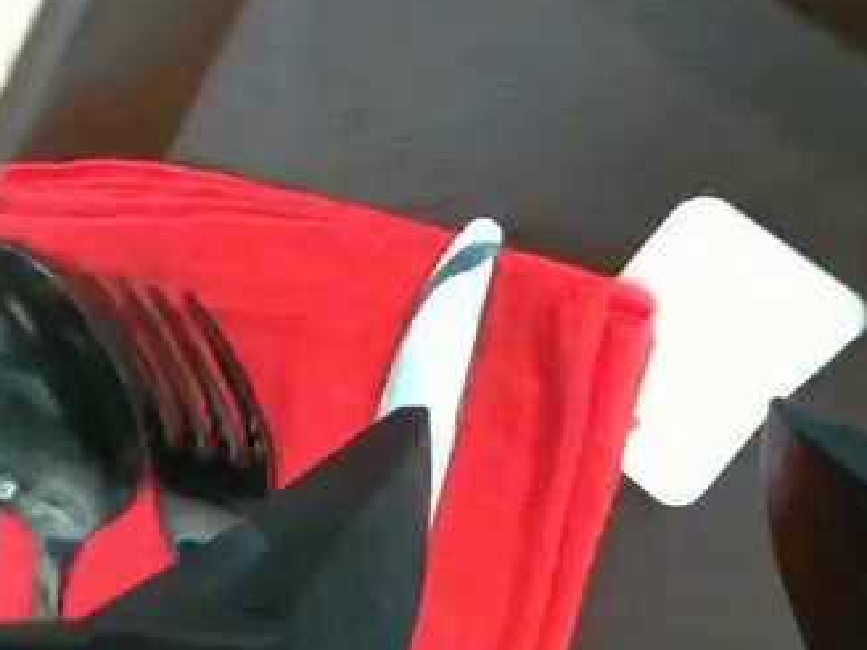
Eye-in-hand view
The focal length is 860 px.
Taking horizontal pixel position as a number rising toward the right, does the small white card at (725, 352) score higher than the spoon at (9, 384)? Yes
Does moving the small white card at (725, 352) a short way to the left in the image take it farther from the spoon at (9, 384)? No
